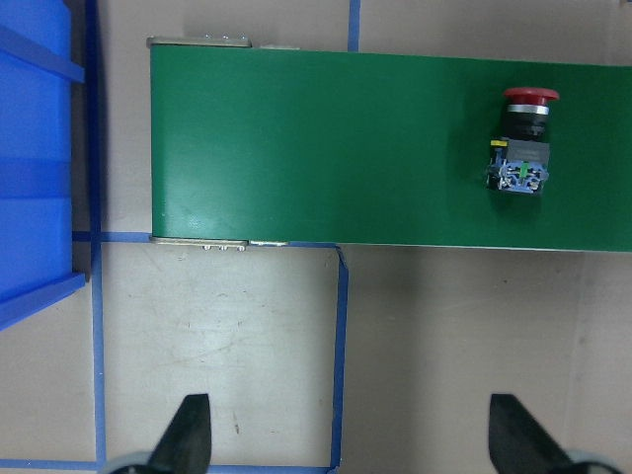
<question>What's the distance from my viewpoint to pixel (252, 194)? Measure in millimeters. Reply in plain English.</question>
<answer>Roughly 369 millimetres from the viewpoint.</answer>
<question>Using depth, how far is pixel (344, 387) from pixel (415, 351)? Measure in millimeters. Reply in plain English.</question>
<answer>Estimated: 81 millimetres.</answer>
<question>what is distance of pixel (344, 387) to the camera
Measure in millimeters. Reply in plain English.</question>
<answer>Looks like 464 millimetres.</answer>
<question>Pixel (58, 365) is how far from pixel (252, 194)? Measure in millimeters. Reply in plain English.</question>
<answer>Best guess: 278 millimetres.</answer>
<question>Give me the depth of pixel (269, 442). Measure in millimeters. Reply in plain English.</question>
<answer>It's roughly 470 millimetres from the lens.</answer>
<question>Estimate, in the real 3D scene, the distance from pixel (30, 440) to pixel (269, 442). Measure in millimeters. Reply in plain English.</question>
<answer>Looks like 245 millimetres.</answer>
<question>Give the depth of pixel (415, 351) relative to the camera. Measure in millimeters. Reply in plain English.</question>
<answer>Approximately 461 millimetres.</answer>
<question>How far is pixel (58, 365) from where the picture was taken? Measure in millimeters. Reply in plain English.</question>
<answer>Estimated at 455 millimetres.</answer>
